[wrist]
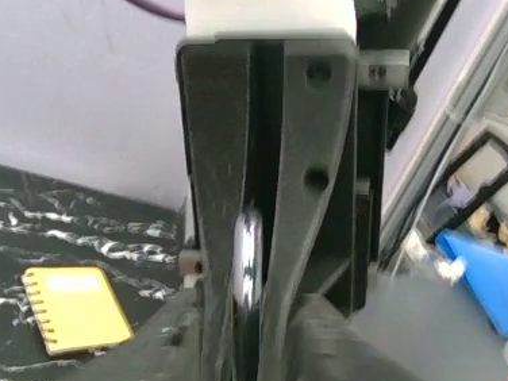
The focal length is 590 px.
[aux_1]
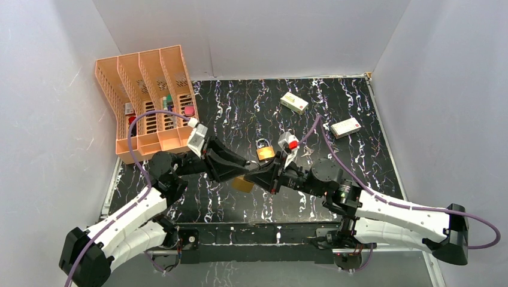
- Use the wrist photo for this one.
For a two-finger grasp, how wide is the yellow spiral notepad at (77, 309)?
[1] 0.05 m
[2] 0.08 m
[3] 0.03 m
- 2
